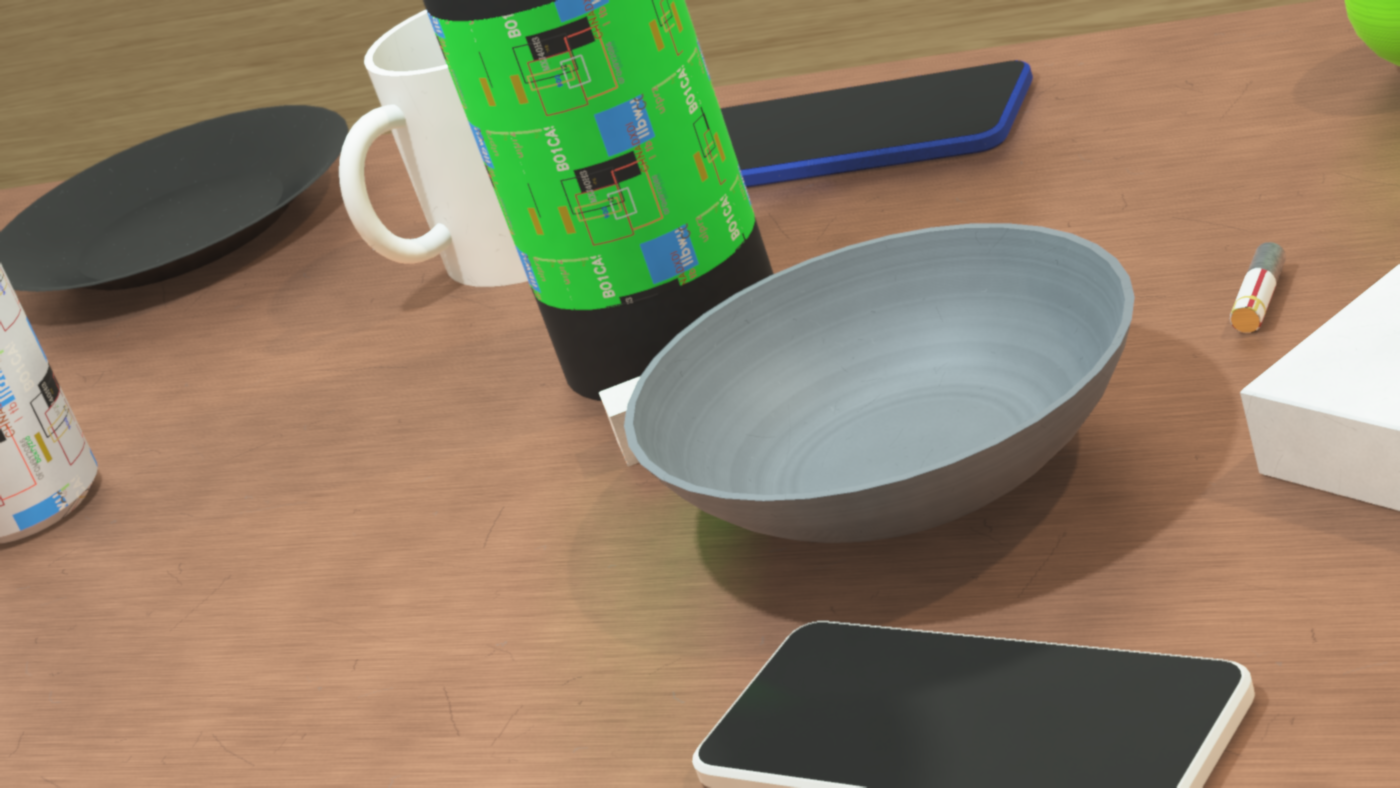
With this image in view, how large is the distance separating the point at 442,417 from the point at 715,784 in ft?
0.985

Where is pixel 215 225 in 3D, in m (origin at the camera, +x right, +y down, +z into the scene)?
(-0.233, -0.081, 1.223)

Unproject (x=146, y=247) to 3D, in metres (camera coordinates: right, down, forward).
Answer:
(-0.267, -0.071, 1.225)

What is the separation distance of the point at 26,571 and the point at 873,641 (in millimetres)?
383

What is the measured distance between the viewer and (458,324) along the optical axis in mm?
1043

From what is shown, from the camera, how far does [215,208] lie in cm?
124.4

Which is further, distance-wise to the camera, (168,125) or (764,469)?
(168,125)

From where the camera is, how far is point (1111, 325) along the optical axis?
0.806 m

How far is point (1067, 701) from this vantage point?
683 millimetres

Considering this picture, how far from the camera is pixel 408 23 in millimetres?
1085

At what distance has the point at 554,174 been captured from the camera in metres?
0.892

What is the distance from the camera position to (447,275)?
1.092m

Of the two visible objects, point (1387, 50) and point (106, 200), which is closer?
point (1387, 50)

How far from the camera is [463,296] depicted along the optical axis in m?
1.067

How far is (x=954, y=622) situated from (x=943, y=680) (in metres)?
0.041

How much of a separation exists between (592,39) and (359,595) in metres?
0.206

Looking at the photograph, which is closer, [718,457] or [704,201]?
[718,457]
